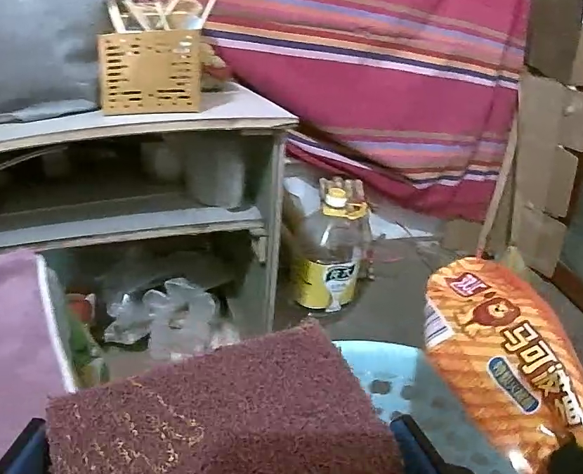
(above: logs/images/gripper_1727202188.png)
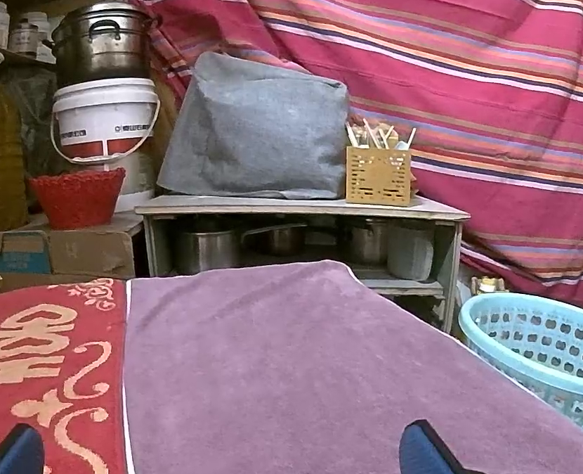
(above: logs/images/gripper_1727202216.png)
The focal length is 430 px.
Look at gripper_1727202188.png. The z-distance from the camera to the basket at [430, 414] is 28 centimeters.
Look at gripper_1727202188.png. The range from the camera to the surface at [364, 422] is 10 centimeters.
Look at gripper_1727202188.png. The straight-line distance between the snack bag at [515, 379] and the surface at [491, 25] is 133 centimeters.
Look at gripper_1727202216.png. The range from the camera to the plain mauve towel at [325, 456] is 26 centimeters.
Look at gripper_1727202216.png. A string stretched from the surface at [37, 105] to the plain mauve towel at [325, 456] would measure 126 centimeters.
